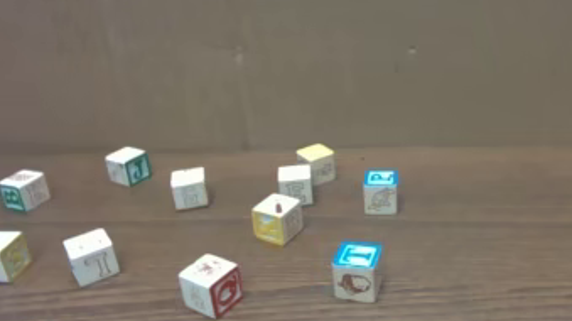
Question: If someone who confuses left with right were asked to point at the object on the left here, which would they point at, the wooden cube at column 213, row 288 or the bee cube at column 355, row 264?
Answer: The bee cube.

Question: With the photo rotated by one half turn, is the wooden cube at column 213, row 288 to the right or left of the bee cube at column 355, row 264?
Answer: Right.

